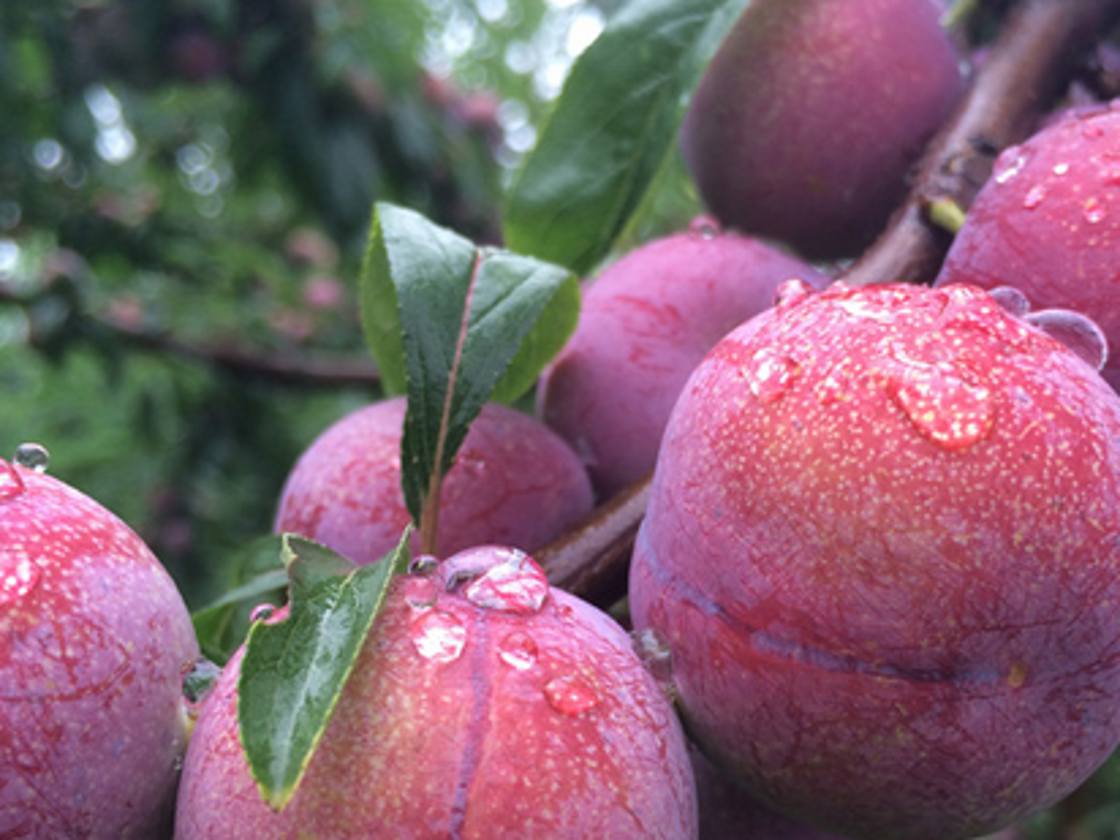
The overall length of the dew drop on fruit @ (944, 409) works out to 1 cm.
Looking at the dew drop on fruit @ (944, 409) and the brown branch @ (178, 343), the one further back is the brown branch.
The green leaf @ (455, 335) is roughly 2 cm across.
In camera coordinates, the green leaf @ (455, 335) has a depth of 21 cm.
